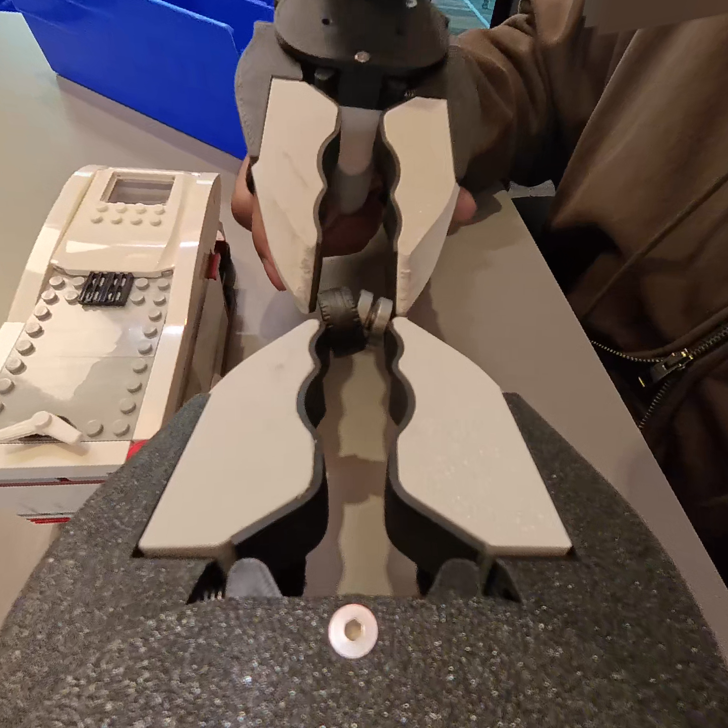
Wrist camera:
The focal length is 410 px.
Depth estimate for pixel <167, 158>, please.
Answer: 341mm
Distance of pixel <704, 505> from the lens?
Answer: 220mm
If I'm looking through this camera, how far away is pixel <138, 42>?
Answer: 308mm
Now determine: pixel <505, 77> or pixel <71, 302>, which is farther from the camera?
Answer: pixel <505, 77>
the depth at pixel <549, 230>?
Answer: 322mm
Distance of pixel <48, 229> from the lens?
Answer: 168mm
